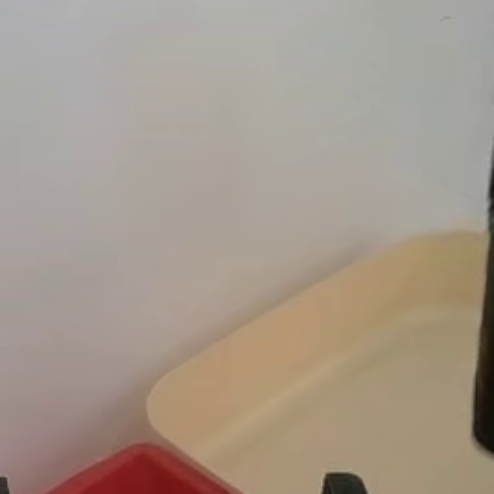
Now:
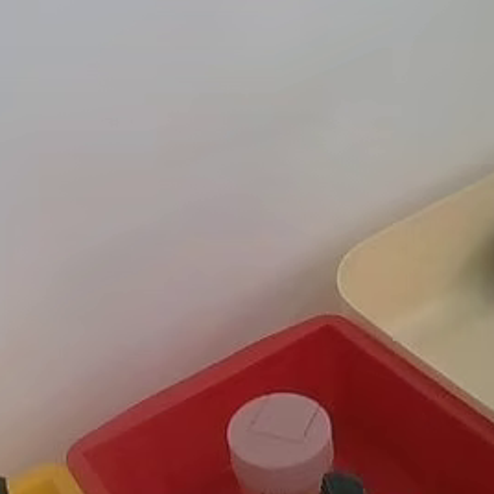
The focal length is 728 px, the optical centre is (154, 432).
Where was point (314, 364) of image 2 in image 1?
[130, 491]
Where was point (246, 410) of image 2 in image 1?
out of view
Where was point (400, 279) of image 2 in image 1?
[200, 407]
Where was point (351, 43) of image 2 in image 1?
[135, 213]
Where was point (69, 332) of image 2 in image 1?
out of view
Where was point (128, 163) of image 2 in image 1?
out of view
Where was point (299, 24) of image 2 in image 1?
[89, 200]
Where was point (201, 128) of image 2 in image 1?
[9, 287]
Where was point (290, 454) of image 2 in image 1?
out of view
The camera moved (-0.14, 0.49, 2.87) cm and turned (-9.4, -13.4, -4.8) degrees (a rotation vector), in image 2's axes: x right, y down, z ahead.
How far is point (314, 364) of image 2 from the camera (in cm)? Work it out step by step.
Same point in image 1: (130, 491)
Lens distortion: small
With the camera's turn undone = (130, 491) rotated by (9.4, 13.4, 4.8) degrees = (303, 376)
Shift in y = 376 - 364 = 12 px
Pixels from centre = 376 - 432 = -56 px
Depth = (focal length * move down - pixels from centre * move ahead) / shift = (728 * 0.49 - (-56) * 2.87) / 12 = (356.72 - (-160.72)) / 12 = 517.44 / 12 = 43.1 cm
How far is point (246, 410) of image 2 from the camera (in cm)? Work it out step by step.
Same point in image 1: out of view, so can't triangulate
Depth ≈ 36.3 cm
